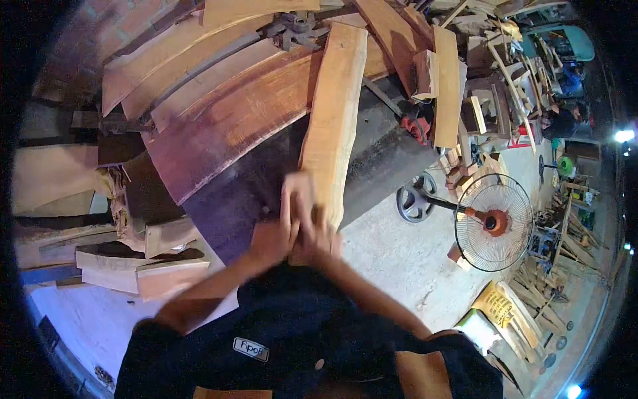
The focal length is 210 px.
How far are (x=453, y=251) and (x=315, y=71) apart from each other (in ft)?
6.065

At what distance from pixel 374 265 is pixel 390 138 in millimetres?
1147

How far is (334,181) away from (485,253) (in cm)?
83.0

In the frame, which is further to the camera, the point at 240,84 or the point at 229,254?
the point at 229,254

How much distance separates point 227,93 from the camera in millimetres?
368

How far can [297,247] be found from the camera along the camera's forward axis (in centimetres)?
39.4

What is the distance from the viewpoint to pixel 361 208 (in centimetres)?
50.2

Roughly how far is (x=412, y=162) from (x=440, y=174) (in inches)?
44.44

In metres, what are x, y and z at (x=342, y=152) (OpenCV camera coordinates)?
(0.051, -0.104, 0.440)

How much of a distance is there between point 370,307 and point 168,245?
0.869 metres

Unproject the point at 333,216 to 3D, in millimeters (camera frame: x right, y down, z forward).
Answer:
(32, 38, 464)

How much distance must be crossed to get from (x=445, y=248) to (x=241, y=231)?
1.720 meters

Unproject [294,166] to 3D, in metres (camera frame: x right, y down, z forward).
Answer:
(-0.055, -0.072, 0.450)

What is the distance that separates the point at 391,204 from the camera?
1333 mm

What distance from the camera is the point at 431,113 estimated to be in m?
0.463

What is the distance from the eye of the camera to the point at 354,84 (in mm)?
410

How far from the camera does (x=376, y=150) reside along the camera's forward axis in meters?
0.481

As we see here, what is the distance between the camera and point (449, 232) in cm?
149.5

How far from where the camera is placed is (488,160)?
4.614 feet
